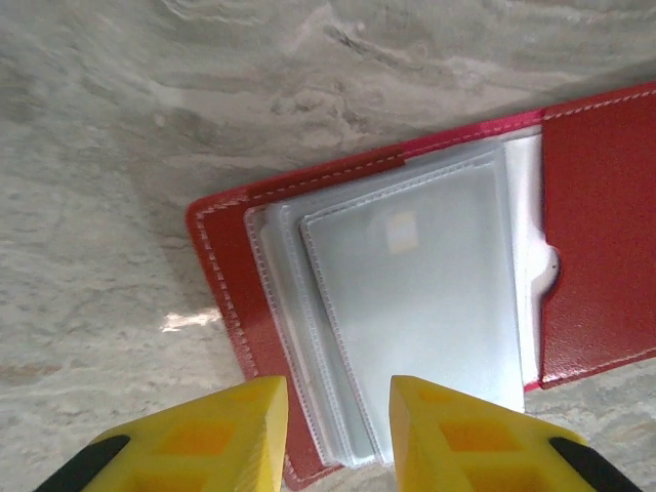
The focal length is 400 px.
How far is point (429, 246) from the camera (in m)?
0.11
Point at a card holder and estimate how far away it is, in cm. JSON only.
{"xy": [411, 258], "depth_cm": 10.9}
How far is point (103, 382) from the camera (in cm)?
11.4
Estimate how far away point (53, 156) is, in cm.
9.1
